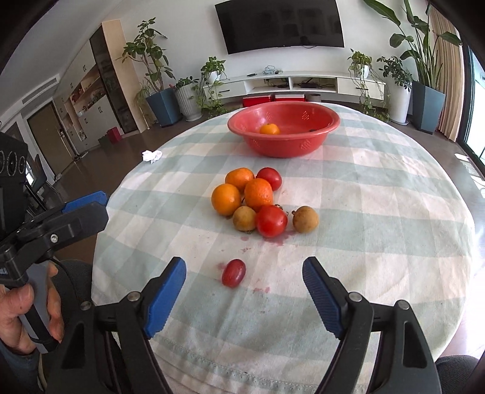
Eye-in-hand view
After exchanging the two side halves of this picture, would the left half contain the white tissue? No.
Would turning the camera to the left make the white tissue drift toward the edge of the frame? No.
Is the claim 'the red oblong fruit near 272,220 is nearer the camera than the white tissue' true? Yes.
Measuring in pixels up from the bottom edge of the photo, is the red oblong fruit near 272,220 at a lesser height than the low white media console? Yes.
